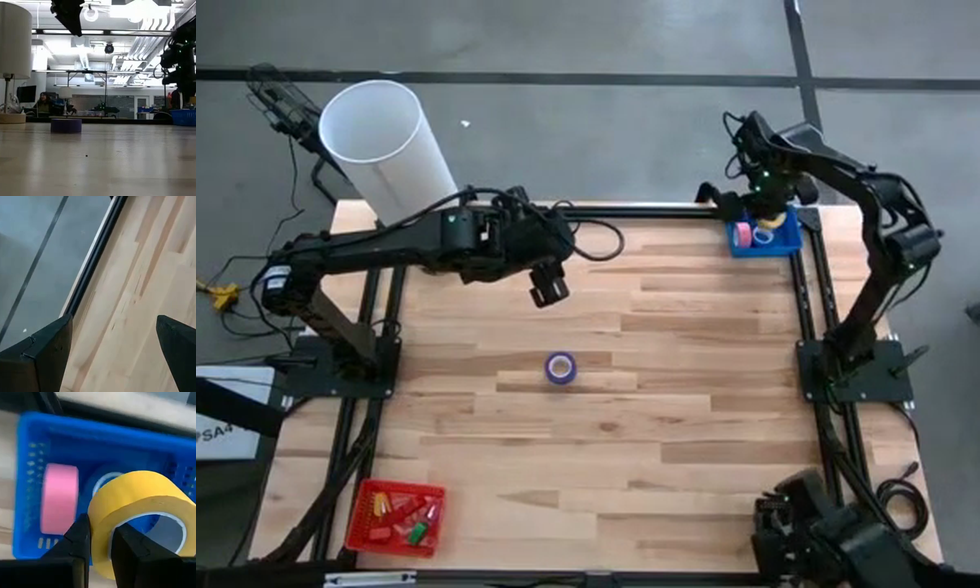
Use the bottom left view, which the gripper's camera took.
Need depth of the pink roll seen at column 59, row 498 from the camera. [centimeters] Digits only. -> 12.6
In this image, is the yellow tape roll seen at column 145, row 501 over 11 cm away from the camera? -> no
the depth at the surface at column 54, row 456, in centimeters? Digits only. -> 17.1
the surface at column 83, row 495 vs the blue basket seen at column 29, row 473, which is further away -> surface at column 83, row 495
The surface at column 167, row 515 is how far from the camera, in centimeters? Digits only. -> 8.7
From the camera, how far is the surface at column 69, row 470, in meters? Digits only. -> 0.135
